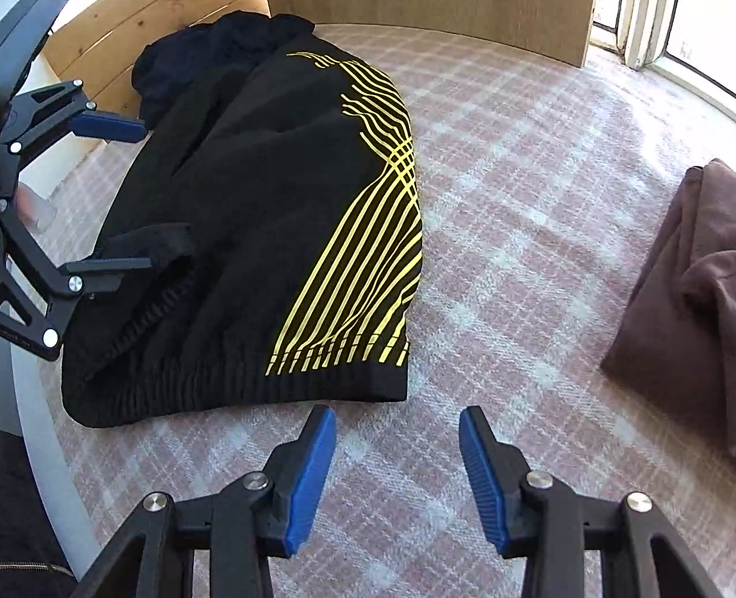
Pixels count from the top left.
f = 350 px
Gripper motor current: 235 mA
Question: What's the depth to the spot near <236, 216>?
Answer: roughly 201 mm

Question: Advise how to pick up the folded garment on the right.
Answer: Pinch several layers of the fabric together and lift slowly so that it stays folded.

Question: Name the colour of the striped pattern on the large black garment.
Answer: Bright yellow.

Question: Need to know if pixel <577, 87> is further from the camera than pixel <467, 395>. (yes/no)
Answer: yes

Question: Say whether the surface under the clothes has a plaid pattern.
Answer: Yes, the surface under the clothes has a plaid pattern.

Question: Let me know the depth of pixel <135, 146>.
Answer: roughly 380 mm

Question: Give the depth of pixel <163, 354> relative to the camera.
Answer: roughly 181 mm

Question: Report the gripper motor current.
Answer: The gripper motor current is 235 mA.

